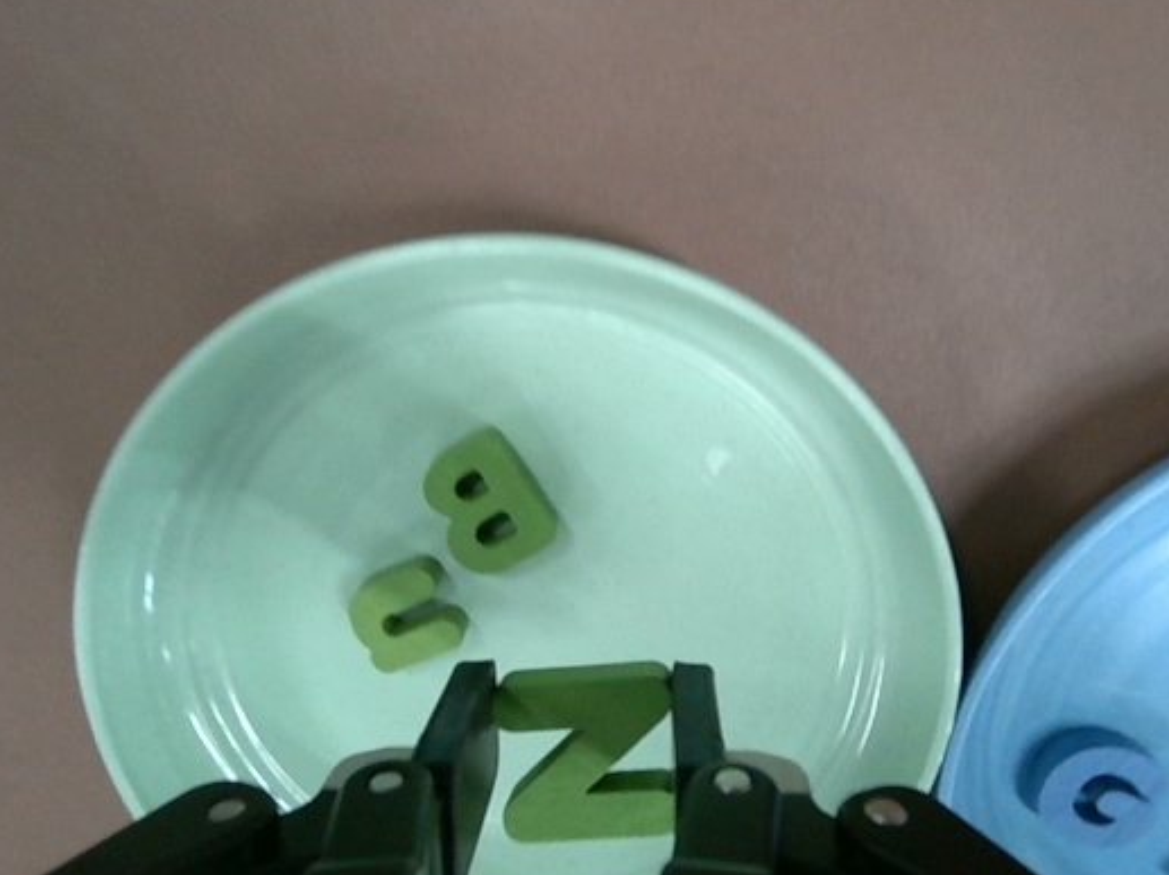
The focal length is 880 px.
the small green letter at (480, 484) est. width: 2.2 cm.
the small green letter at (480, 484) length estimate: 3.1 cm.
